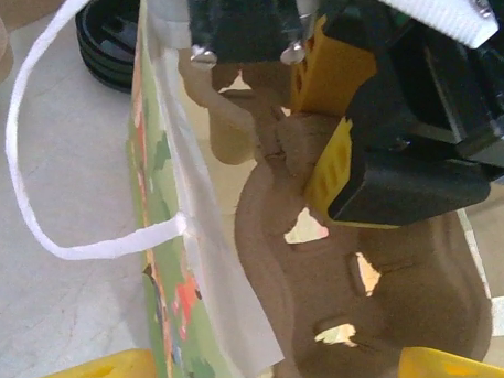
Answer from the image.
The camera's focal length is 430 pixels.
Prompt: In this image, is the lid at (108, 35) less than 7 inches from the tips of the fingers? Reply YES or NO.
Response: NO

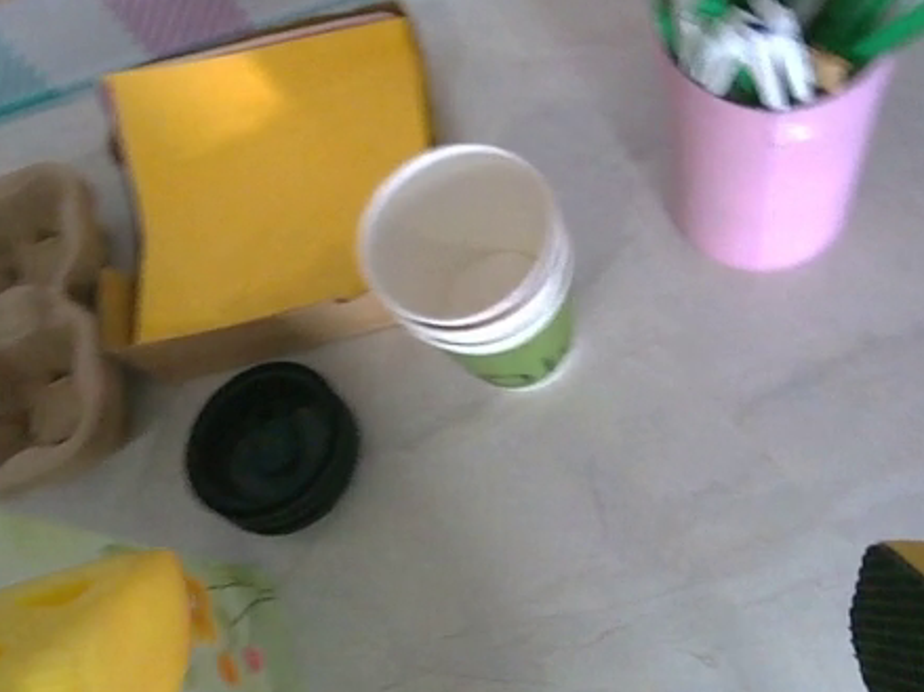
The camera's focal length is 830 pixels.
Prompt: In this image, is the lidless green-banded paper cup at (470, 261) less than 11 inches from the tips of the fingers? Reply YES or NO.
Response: NO

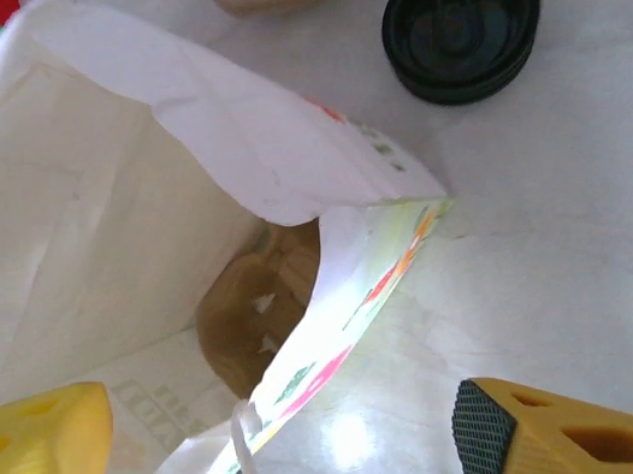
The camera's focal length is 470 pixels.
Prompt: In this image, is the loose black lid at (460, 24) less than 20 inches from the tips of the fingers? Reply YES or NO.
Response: YES

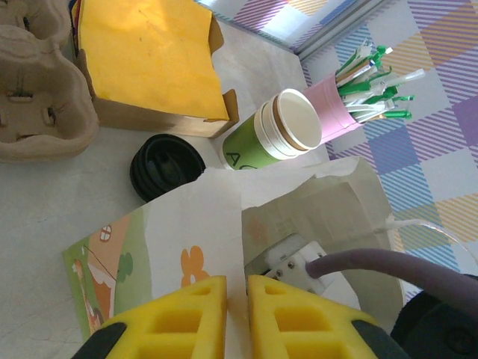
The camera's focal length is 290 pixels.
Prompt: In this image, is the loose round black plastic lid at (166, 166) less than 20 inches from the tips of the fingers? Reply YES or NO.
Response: YES

